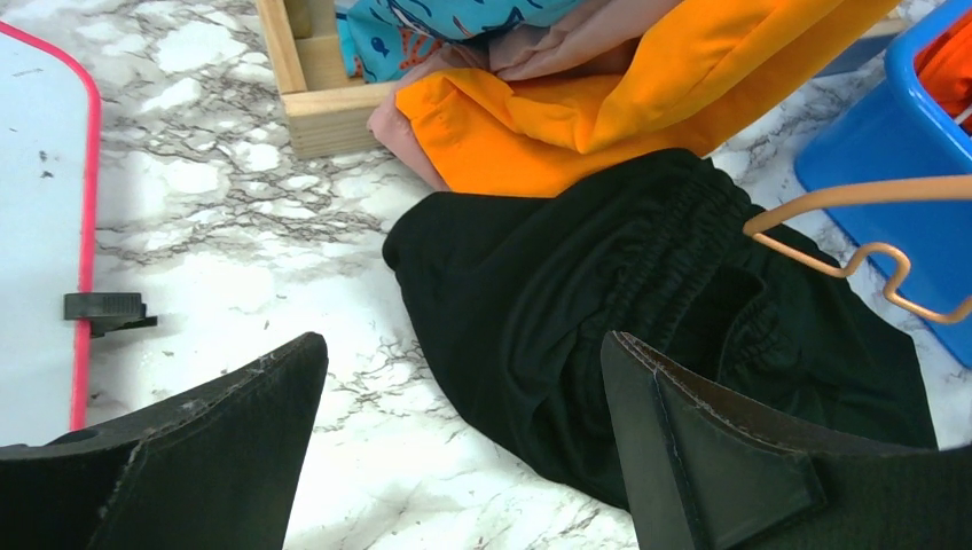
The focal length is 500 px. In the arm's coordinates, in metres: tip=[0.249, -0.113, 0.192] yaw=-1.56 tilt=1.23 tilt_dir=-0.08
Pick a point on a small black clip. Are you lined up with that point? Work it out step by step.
Small black clip: pixel (112, 309)
Where the gripper would land, going straight down: (410, 404)
Error right in the picture ≈ -0.157 m
Error up in the picture ≈ 0.039 m
Picture right, in the arm's axes = (cos(yaw), sin(yaw)) = (cos(-1.56), sin(-1.56)) = (0.011, -1.000)
Picture up, in the arm's axes = (-sin(yaw), cos(yaw)) = (1.000, 0.011)
Move = error right × picture right + error up × picture up = -0.157 × (0.011, -1.000) + 0.039 × (1.000, 0.011) = (0.037, 0.157) m
Goal = tip + move = (0.249, -0.113) + (0.037, 0.157) = (0.286, 0.044) m
Distance to move = √(0.037² + 0.157²) = 0.161 m
Lined up (within 0.02 m)? 0.161 ≥ 0.02, so no
